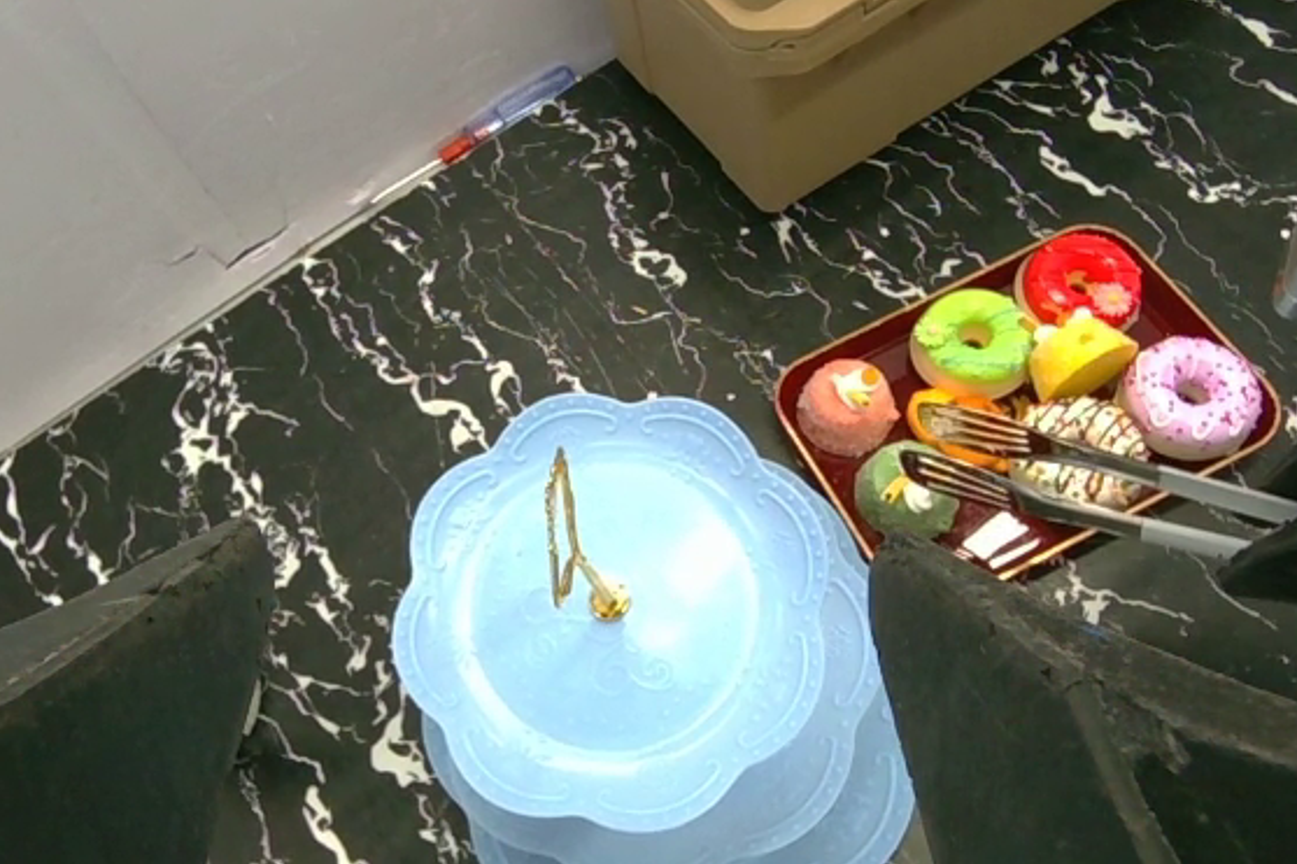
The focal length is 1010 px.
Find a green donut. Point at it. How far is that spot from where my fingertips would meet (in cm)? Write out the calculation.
Where the fingertips would meet: pixel (566, 537), depth: about 14.9 cm
Green donut: pixel (974, 331), depth: about 58.8 cm
Ahead = object depth - fingertip depth = 58.8 - 14.9 = 43.9 cm
Right of the fingertips: about 23.2 cm
Down from the fingertips: about -6.8 cm
Straight-line distance = sqrt(ahead^2 + right^2 + down^2) = sqrt(43.9^2 + 23.2^2 + (-6.8)^2) = 50.1 cm
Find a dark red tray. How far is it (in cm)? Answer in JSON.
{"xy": [879, 343], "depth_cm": 61.7}
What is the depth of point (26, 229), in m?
0.630
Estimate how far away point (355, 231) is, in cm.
74.0
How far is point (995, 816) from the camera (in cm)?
10.4
